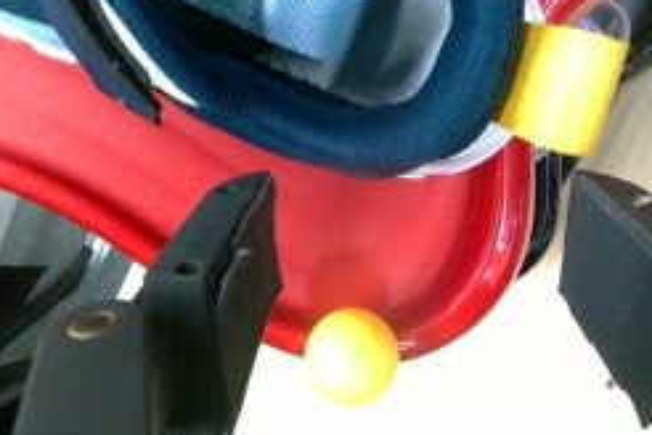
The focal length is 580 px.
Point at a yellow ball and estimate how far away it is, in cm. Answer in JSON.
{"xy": [351, 356], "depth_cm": 18.0}
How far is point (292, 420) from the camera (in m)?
0.566
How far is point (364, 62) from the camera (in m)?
0.166
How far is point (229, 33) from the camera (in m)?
0.154
